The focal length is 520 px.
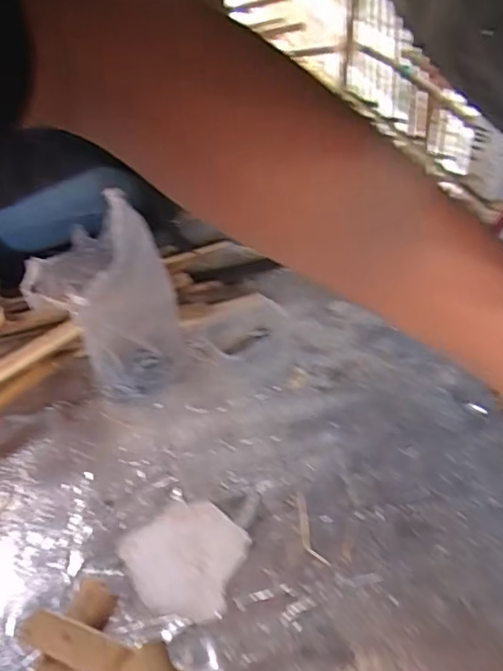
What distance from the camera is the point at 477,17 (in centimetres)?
96.1

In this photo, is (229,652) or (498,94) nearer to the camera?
(229,652)

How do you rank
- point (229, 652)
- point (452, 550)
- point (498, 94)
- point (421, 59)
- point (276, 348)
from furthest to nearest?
point (421, 59)
point (498, 94)
point (276, 348)
point (452, 550)
point (229, 652)

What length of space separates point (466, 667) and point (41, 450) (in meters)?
0.440

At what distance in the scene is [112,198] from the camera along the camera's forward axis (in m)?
0.486

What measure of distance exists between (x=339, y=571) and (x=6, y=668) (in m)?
0.270

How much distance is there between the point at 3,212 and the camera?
67.4cm

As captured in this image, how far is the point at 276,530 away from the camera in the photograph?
47.4 cm

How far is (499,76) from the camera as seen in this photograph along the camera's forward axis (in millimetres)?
979

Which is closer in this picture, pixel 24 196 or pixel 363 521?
pixel 363 521

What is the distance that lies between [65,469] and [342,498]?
28.4 cm

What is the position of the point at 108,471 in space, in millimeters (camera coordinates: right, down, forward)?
(-147, 139, 539)

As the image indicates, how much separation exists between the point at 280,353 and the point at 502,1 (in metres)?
0.774

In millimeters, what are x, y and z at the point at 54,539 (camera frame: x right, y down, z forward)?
(-181, 187, 486)

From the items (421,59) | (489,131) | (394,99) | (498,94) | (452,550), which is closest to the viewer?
(452,550)

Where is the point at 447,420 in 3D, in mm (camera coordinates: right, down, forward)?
(207, 90, 547)

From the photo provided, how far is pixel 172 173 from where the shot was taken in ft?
0.972

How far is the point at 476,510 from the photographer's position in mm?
475

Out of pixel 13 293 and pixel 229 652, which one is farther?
pixel 13 293

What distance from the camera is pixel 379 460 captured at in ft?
1.690

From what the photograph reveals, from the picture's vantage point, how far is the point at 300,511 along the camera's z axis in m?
0.484

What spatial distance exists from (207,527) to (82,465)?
0.156 metres

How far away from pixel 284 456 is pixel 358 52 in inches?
74.83
